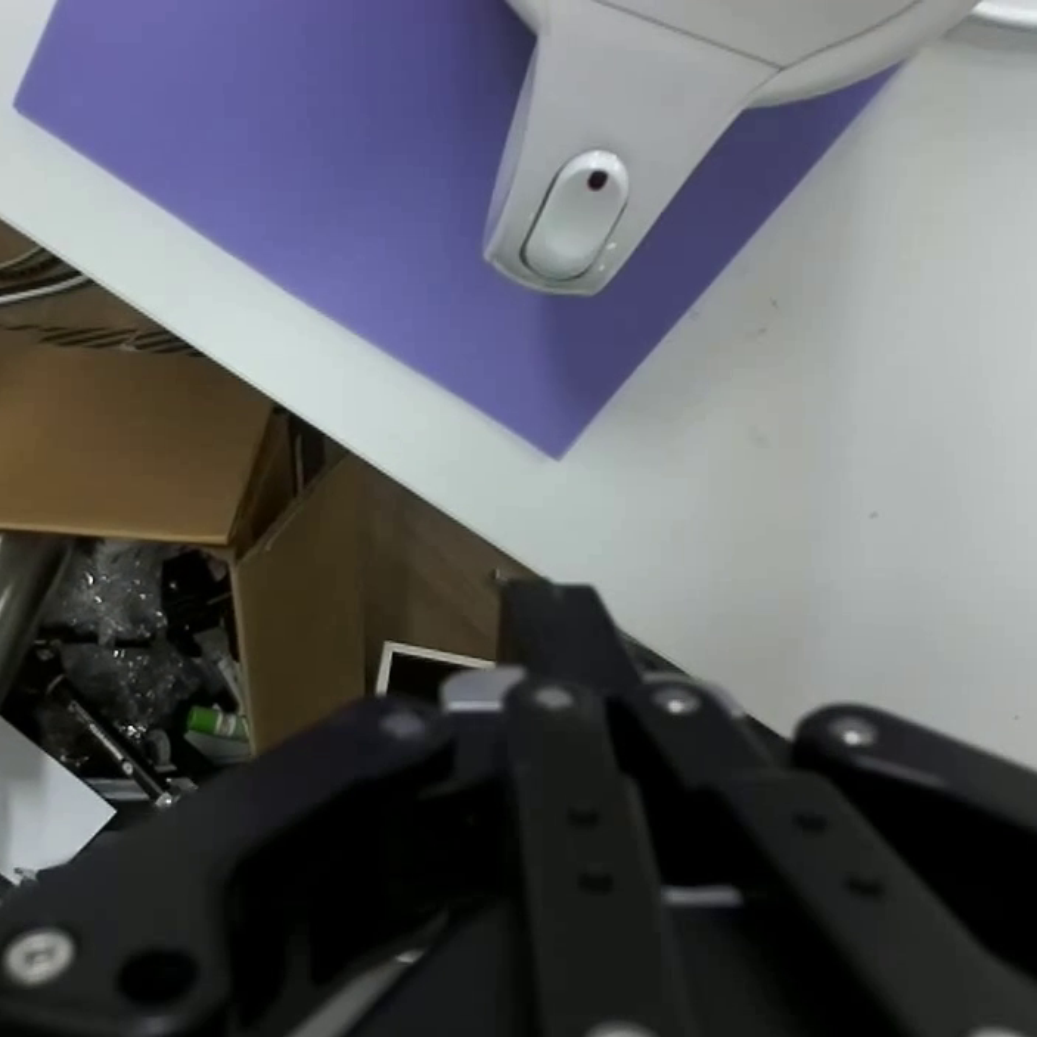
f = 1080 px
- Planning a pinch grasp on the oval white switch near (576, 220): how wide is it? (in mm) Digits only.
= 16
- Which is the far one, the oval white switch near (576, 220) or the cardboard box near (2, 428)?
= cardboard box
